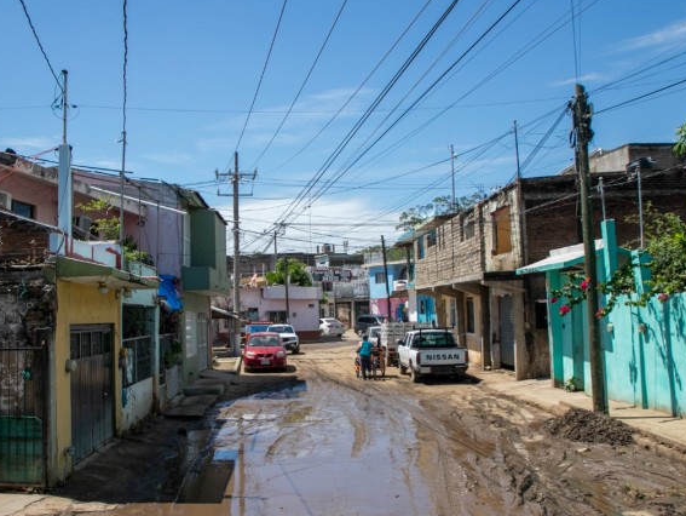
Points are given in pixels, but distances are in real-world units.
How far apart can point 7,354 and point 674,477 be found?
9.27 m

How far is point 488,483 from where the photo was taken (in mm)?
9281

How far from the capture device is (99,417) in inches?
461

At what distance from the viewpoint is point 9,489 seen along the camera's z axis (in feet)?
29.1

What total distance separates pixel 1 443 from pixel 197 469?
302 cm

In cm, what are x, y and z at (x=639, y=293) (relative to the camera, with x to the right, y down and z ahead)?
(640, 77, 1456)

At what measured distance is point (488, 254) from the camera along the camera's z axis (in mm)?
24973

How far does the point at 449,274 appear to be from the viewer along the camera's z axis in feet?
93.6

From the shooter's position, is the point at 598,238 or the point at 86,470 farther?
the point at 598,238

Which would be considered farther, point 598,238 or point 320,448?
point 598,238

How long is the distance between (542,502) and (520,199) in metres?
15.5

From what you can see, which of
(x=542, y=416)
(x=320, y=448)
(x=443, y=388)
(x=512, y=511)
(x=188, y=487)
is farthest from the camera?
(x=443, y=388)

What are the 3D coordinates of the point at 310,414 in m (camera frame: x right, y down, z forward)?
(-0.82, 3.89, 16.57)

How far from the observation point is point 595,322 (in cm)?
1381

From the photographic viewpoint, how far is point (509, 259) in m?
23.5

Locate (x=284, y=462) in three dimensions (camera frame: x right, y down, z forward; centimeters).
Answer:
(-97, 340, 1111)

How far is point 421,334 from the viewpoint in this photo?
24001 mm

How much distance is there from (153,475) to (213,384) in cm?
1281

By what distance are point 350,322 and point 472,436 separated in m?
66.0

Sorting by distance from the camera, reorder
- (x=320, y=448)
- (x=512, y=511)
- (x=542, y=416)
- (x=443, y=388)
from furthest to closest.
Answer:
(x=443, y=388)
(x=542, y=416)
(x=320, y=448)
(x=512, y=511)

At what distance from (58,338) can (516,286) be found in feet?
53.6

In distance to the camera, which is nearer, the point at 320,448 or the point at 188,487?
the point at 188,487

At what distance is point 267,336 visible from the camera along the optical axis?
29892mm
